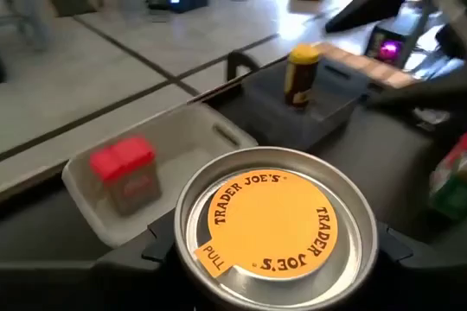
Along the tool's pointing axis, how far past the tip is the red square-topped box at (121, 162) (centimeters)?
about 19.4 centimeters
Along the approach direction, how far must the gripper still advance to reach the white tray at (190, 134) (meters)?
about 0.321 meters
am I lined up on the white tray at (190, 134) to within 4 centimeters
no
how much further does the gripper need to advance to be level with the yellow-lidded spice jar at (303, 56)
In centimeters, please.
about 39.3 centimeters
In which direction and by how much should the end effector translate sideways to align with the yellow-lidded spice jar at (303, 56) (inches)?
right: 4.3 inches
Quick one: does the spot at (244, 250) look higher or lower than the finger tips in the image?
lower
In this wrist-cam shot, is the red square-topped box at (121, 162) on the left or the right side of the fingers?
left
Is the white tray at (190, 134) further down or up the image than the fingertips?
up
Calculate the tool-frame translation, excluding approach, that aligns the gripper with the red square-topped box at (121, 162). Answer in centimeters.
left: 13.3 centimeters / down: 5.6 centimeters
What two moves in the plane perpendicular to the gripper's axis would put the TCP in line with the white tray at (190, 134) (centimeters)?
left: 7.3 centimeters / down: 5.7 centimeters
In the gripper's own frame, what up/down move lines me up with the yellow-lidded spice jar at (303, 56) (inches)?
up: 2.2 inches
